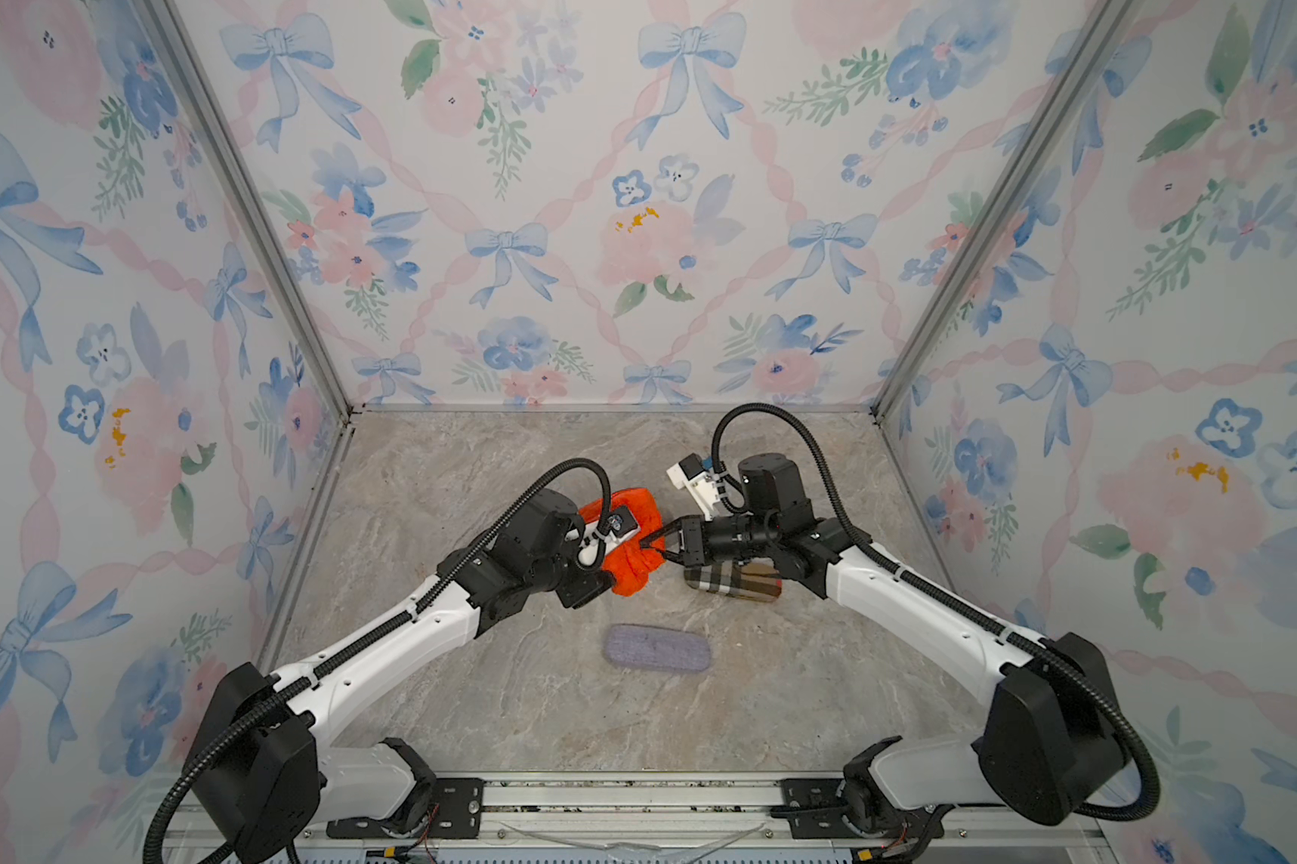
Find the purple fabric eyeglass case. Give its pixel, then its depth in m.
(650, 647), 0.865 m
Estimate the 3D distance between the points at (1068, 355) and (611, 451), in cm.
73.4
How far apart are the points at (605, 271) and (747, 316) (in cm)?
30.0
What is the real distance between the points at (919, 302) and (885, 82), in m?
0.408
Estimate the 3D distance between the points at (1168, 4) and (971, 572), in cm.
80.2
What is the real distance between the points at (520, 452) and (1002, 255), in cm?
90.5
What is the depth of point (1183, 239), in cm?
64.1
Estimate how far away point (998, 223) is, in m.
0.907
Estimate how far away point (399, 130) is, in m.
0.847
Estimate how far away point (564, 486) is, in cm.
110.7
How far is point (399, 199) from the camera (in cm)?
91.9
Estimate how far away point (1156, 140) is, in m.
0.682
